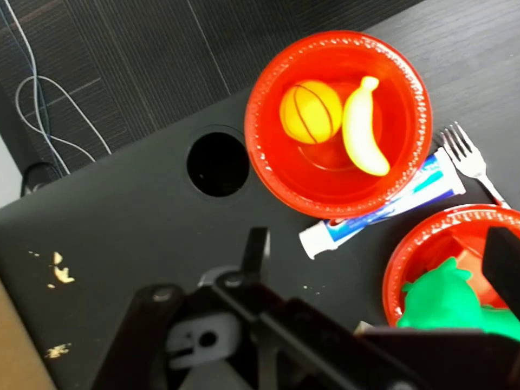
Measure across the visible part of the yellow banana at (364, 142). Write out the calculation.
Physical span ≈ 8.3 cm
Edge pixels: (358, 87), (369, 174)
Apparent span = √((369 − 358)² + (174 − 87)²) = 88 px
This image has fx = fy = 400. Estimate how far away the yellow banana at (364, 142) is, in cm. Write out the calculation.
Distance from the camera = focal length × physical span ÷ apparent span = 400 × 8.3 ÷ 88 = 37.7 cm
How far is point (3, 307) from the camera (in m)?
0.475
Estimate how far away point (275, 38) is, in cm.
110.2
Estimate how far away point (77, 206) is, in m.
0.463
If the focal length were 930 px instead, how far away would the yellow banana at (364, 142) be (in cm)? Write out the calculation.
Distance from the camera = focal length × physical span ÷ apparent span = 930 × 8.3 ÷ 88 = 87.7 cm
